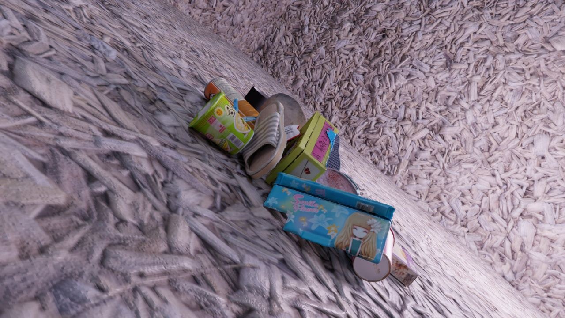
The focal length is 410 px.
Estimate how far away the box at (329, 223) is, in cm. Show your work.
Edge pixels: (267, 198), (387, 236)
Real span parallel to the image plane ≈ 23.3 cm
Span in pixels = √((387 − 267)² + (236 − 198)²) = 126 px
Depth = focal length × real span ÷ span in pixels = 410 × 23.3 ÷ 126 = 75.8 cm
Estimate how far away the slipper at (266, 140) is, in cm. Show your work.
Edge pixels: (282, 105), (251, 177)
Real span parallel to the image plane ≈ 17.2 cm
Span in pixels = √((282 − 251)² + (177 − 105)²) = 78 px
Depth = focal length × real span ÷ span in pixels = 410 × 17.2 ÷ 78 = 90.4 cm
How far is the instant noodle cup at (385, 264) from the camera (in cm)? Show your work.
Edge pixels: (391, 228), (359, 278)
Real span parallel to the image plane ≈ 11.5 cm
Span in pixels = √((391 − 359)² + (278 − 228)²) = 59 px
Depth = focal length × real span ÷ span in pixels = 410 × 11.5 ÷ 59 = 79.9 cm
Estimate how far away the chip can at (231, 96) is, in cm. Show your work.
Edge pixels: (208, 83), (257, 115)
Real span parallel to the image plane ≈ 15.8 cm
Span in pixels = √((257 − 208)² + (115 − 83)²) = 59 px
Depth = focal length × real span ÷ span in pixels = 410 × 15.8 ÷ 59 = 109.8 cm
